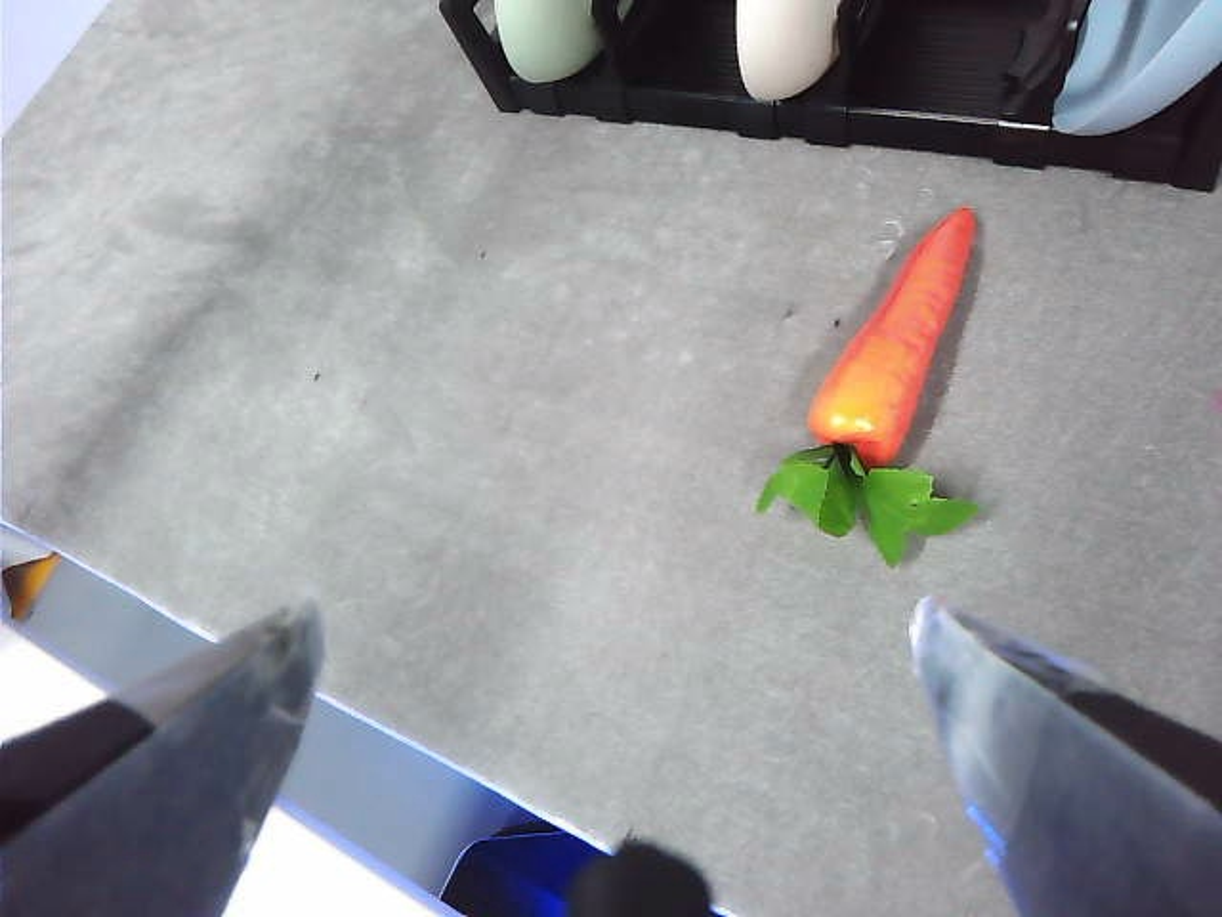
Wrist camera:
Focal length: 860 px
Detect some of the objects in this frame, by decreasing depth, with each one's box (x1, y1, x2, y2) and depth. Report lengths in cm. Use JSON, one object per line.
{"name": "black dish rack", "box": [439, 0, 1222, 191], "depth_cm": 44.1}
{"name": "orange toy carrot", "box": [756, 208, 978, 565], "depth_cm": 35.1}
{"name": "light blue plastic object", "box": [1052, 0, 1222, 136], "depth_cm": 32.2}

